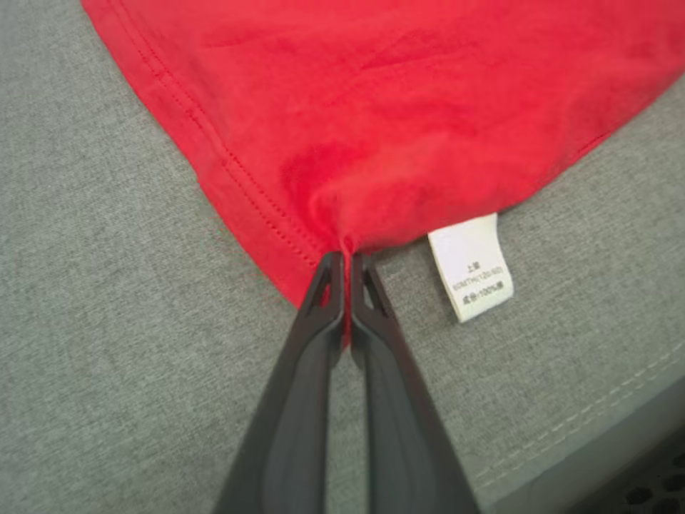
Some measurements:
Need depth of the spot at pixel (489, 197) from the camera.
[a] 3.2cm
[b] 6.2cm
[c] 12.2cm
c
Camera-to-spot at pixel (252, 243) range?
[a] 19.3cm
[b] 29.7cm
[c] 12.5cm
c
In this picture, how far from the camera is the spot at pixel (534, 422)?
[a] 11.9cm
[b] 6.2cm
a
